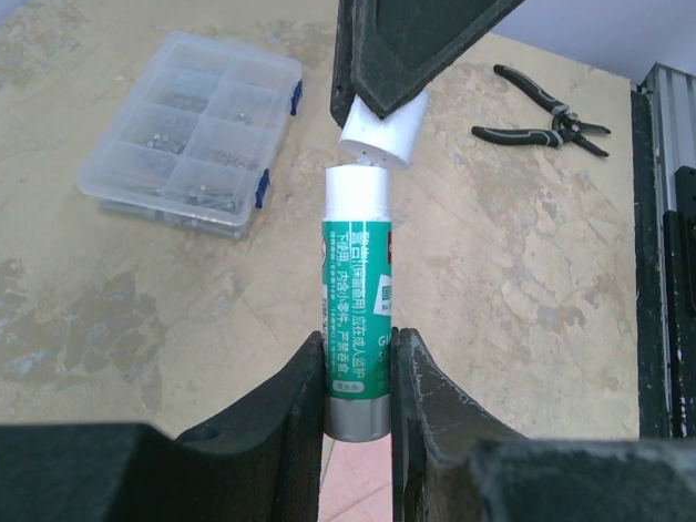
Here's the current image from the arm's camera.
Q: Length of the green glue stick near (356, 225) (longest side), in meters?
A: approximately 0.073 m
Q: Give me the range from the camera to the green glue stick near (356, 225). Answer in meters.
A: approximately 0.122 m
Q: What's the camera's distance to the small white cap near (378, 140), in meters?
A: approximately 0.124 m
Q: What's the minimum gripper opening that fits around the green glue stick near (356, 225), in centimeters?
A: approximately 1.8 cm
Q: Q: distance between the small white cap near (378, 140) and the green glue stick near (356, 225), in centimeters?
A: approximately 2.3 cm
